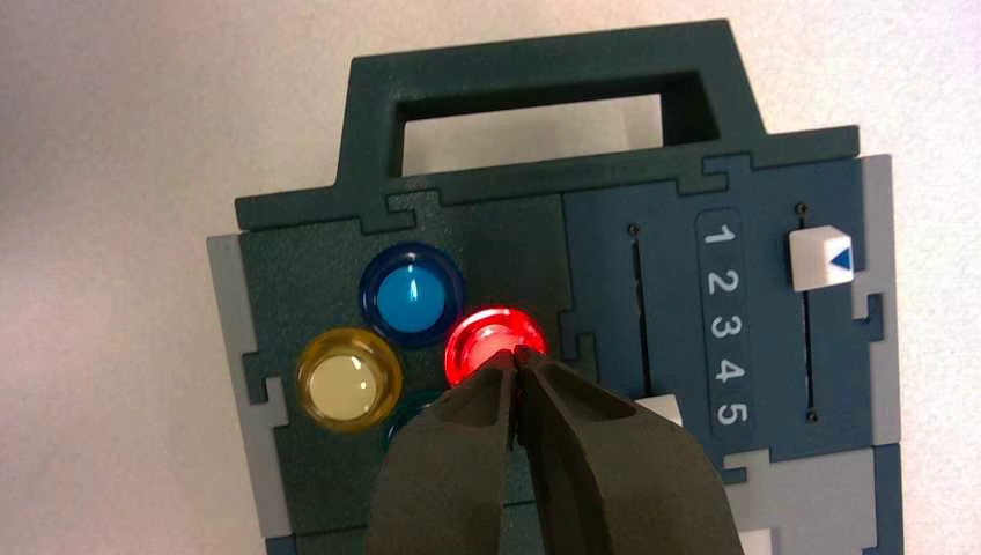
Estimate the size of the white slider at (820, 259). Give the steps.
True size ≈ 1.9 cm
Opposite edges: (817, 226), (824, 287)
Size in the image = √((824 - 817)² + (287 - 226)²) = 61 px
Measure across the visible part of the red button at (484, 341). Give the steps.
True size ≈ 3.1 cm
Opposite edges: (444, 356), (535, 323)
Size in the image = √((535 - 444)² + (356 - 323)²) = 97 px
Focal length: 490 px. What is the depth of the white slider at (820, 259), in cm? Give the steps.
Distance = focal length · true size / size in the image = 490 · 1.9 / 61 = 15.3 cm
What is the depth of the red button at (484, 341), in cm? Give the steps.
Distance = focal length · true size / size in the image = 490 · 3.1 / 97 = 15.7 cm
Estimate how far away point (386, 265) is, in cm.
14.9
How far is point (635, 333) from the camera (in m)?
0.161
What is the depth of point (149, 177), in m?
0.232
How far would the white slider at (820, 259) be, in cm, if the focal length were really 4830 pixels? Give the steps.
Distance = focal length · true size / size in the image = 4830 · 1.9 / 61 = 150.4 cm
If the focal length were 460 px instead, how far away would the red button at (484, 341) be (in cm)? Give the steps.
Distance = focal length · true size / size in the image = 460 · 3.1 / 97 = 14.7 cm
